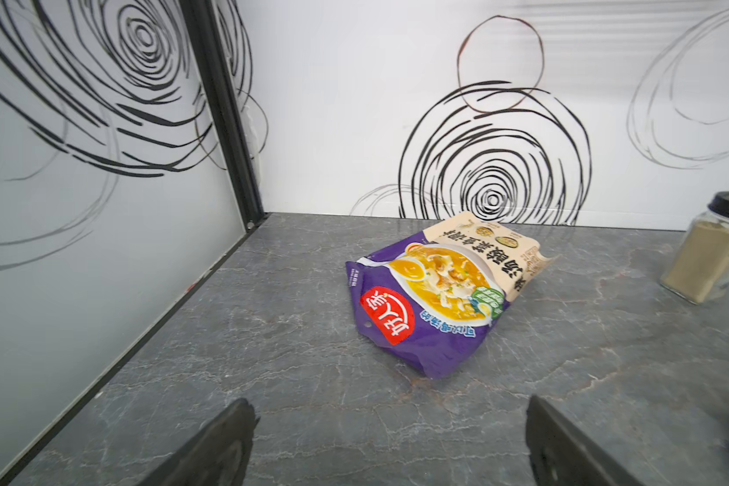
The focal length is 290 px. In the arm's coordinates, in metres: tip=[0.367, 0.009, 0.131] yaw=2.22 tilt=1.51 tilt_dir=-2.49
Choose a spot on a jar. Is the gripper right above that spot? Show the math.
Jar: pixel (725, 235)
Spot straight below the gripper: below the picture
Gap right in the picture ≈ 0.328 m
Gap up in the picture ≈ 0.189 m
Picture right, in the arm's axes = (cos(yaw), sin(yaw)) = (cos(2.22), sin(2.22)) = (-0.605, 0.797)
Picture up, in the arm's axes = (-sin(yaw), cos(yaw)) = (-0.797, -0.605)
Move = gap right · picture right + gap up · picture up = 0.328 · (-0.605, 0.797) + 0.189 · (-0.797, -0.605) = (-0.349, 0.147) m
Target = tip + move = (0.367, 0.009) + (-0.349, 0.147) = (0.018, 0.156) m
Distance to move = √((-0.349)² + 0.147²) = 0.379 m
Lined up (within 0.02 m)? 0.379 ≥ 0.02, so no
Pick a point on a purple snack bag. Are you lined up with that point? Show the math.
Purple snack bag: pixel (435, 287)
Spot straight below the gripper: below the picture
Gap right in the picture ≈ 0.051 m
Gap up in the picture ≈ 0.198 m
Picture right, in the arm's axes = (cos(yaw), sin(yaw)) = (cos(2.22), sin(2.22)) = (-0.605, 0.797)
Picture up, in the arm's axes = (-sin(yaw), cos(yaw)) = (-0.797, -0.605)
Move = gap right · picture right + gap up · picture up = 0.051 · (-0.605, 0.797) + 0.198 · (-0.797, -0.605) = (-0.189, -0.079) m
Target = tip + move = (0.367, 0.009) + (-0.189, -0.079) = (0.178, -0.070) m
Distance to move = √((-0.189)² + (-0.079)²) = 0.205 m
Lined up (within 0.02 m)? 0.205 ≥ 0.02, so no
